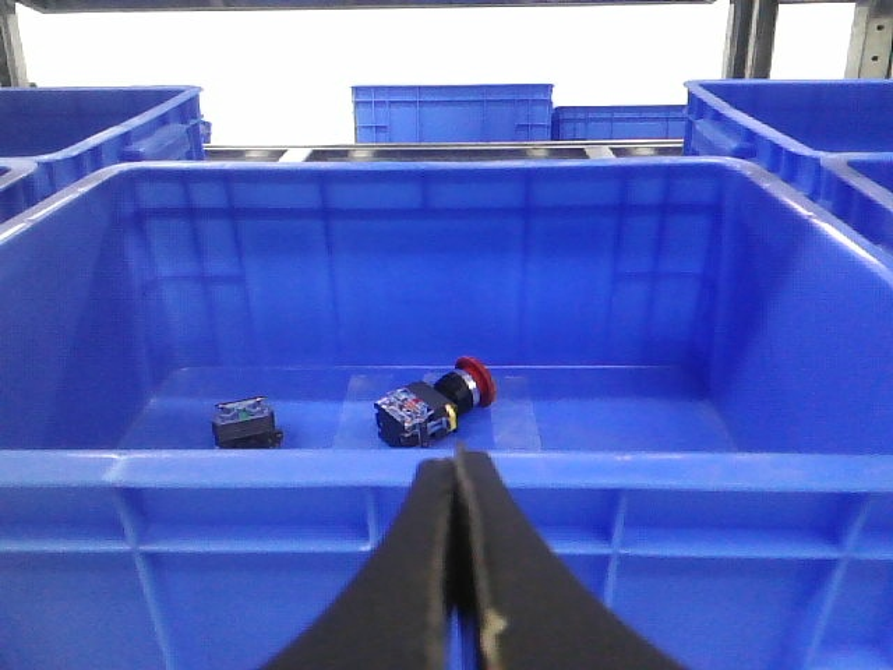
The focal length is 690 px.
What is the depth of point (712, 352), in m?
0.486
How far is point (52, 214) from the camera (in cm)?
38.7
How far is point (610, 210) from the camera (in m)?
0.471
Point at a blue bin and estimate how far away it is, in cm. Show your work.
Position in the image: (497, 112)
Edges: (355, 114), (551, 112)
Apparent span = sqrt((551 - 355)^2 + (114 - 112)^2) = 196 px
True span: about 42.8 cm
Distance from the camera = focal length * true span / apparent span = 690 * 42.8 / 196 = 150.7 cm
